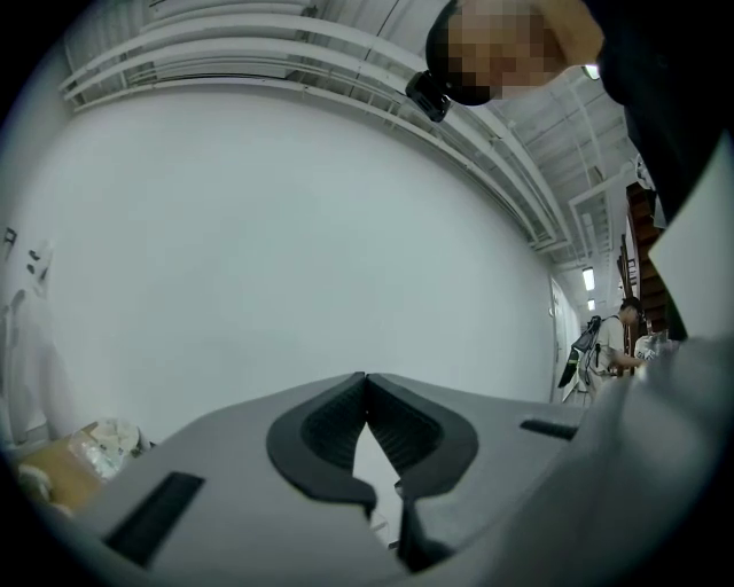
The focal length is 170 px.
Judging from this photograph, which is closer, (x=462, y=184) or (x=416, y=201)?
(x=416, y=201)

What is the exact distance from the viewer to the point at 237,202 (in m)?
0.519

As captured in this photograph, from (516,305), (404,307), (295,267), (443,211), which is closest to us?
(295,267)

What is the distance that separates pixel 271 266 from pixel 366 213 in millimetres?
460

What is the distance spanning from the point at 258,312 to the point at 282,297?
88 mm

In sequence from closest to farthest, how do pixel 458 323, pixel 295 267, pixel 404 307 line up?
pixel 295 267 < pixel 404 307 < pixel 458 323

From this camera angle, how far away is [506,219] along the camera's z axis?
147.2 centimetres

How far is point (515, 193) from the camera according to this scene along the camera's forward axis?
1244 mm

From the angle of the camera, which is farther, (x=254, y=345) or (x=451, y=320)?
(x=451, y=320)

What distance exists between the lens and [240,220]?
51.2 centimetres

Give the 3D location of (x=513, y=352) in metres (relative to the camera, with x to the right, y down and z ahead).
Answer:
(1.086, 0.451, 1.006)

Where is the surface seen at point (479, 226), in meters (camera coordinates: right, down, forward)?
(0.885, -0.503, 1.150)

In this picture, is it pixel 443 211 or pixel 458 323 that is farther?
pixel 443 211

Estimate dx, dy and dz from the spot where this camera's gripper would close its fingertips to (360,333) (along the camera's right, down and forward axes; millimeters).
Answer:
(-24, 94, 489)

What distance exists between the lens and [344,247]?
65.2 centimetres

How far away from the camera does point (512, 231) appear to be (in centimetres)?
147.3

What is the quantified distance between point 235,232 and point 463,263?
1.128 meters

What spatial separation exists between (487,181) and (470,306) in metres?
1.152

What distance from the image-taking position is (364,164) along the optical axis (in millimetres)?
810

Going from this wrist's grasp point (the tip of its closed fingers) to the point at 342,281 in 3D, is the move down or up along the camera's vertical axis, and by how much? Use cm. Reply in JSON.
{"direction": "up", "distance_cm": 8.9}

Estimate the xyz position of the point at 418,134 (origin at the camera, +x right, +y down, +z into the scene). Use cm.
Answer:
(37.0, -110.3, 94.0)

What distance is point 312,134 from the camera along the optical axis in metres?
0.728

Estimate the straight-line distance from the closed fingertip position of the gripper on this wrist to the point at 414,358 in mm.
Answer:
624

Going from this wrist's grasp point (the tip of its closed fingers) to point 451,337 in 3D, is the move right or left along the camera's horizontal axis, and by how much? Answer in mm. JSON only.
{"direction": "right", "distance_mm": 407}

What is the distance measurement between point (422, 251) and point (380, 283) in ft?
1.024

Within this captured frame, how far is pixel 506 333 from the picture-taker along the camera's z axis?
1005mm

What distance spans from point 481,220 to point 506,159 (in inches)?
23.43
